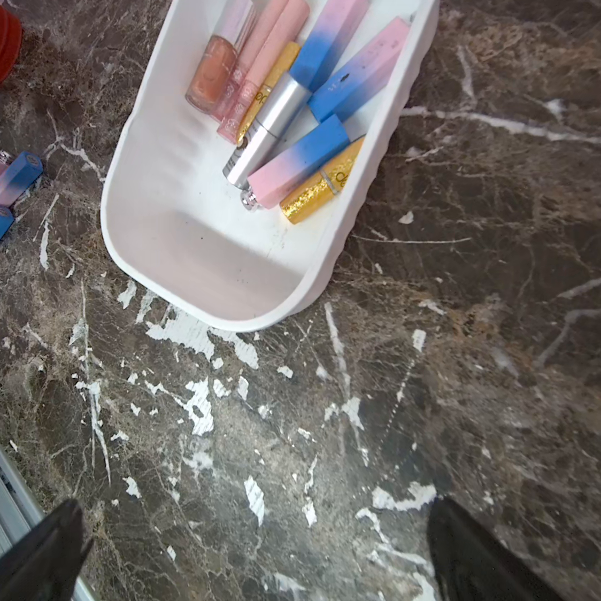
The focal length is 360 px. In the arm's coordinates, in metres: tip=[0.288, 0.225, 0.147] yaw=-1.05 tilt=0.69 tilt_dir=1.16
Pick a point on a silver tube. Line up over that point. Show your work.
Silver tube: pixel (271, 120)
Where the gripper would land: (358, 387)
Error right in the image ≈ -0.048 m
Error up in the image ≈ 0.159 m
Image right, in the arm's axes = (cos(yaw), sin(yaw)) = (cos(-1.05), sin(-1.05)) = (0.498, -0.867)
Image up, in the arm's axes = (-sin(yaw), cos(yaw)) = (0.867, 0.498)
Move = error right * image right + error up * image up = -0.048 * (0.498, -0.867) + 0.159 * (0.867, 0.498) = (0.114, 0.121) m
New position = tip + move = (0.288, 0.225) + (0.114, 0.121) = (0.402, 0.346) m
Length of the move = sqrt(0.114^2 + 0.121^2) = 0.166 m
Lined up to begin with (within 0.02 m)? 0.166 >= 0.02, so no
